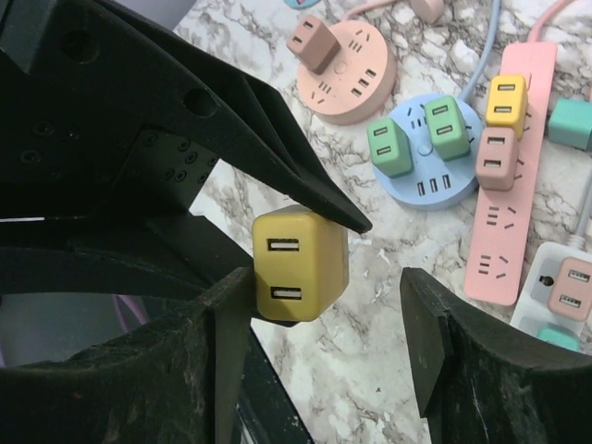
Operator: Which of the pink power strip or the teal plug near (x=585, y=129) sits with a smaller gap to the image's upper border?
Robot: The teal plug
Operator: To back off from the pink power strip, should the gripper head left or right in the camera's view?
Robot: Left
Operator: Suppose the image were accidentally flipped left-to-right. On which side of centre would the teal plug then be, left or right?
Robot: Left
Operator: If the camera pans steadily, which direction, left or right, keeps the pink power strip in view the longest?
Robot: Right
